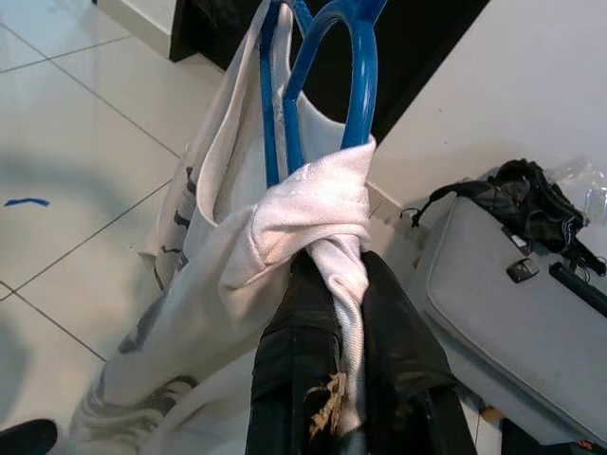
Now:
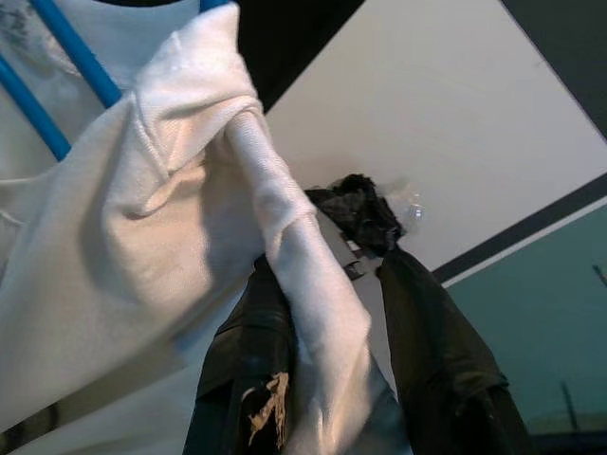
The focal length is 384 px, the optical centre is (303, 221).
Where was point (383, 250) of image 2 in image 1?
[557, 245]
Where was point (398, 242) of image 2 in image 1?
[577, 234]
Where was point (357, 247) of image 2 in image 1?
[523, 243]
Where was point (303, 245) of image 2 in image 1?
moved
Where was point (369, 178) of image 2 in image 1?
[534, 163]
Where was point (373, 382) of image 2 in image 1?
on the gripper
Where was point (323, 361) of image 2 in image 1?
moved
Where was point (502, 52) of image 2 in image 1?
out of view
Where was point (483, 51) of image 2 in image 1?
out of view
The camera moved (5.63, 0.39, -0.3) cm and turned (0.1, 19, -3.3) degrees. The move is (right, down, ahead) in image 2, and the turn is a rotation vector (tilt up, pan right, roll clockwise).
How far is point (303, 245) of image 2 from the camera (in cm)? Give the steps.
Same point in image 1: it moved, so can't triangulate
Depth by eye: about 7.7 cm
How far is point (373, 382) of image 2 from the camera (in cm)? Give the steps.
Same point in image 1: it moves with the camera, so can't triangulate
Depth by eye: about 7.1 cm
